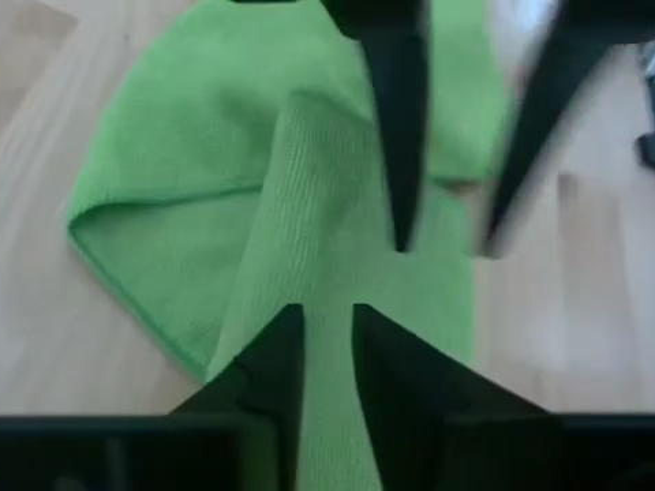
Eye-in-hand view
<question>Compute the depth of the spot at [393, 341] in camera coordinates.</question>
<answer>about 0.084 metres</answer>
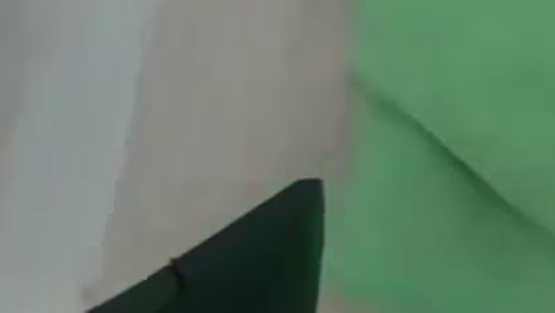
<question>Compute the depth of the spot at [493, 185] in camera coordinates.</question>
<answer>about 0.184 metres</answer>
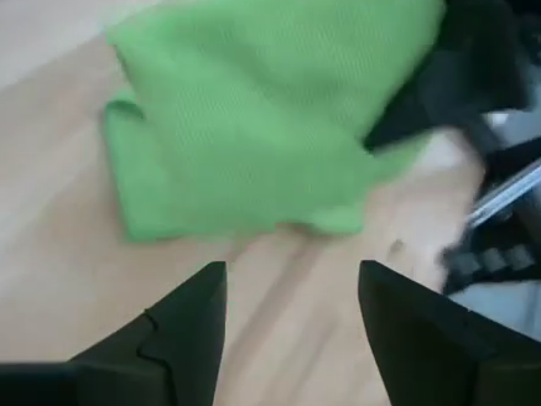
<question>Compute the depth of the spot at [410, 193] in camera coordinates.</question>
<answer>about 0.487 metres</answer>
